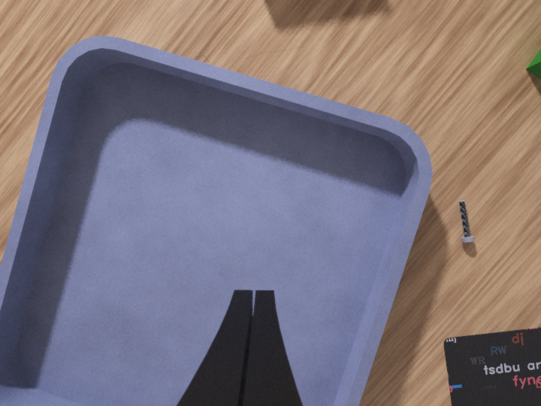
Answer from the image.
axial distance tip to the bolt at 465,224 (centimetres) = 5.8
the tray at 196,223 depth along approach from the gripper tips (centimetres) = 6.7
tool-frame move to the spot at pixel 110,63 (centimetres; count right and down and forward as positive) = -7.6, -9.0, 8.5
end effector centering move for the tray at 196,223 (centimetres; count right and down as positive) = -3.3, -1.1
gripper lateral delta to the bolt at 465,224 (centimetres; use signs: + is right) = 10.1
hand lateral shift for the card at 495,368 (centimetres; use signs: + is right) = 11.8
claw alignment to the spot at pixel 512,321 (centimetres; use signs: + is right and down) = 12.6, 3.5
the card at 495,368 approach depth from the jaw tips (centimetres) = 4.5
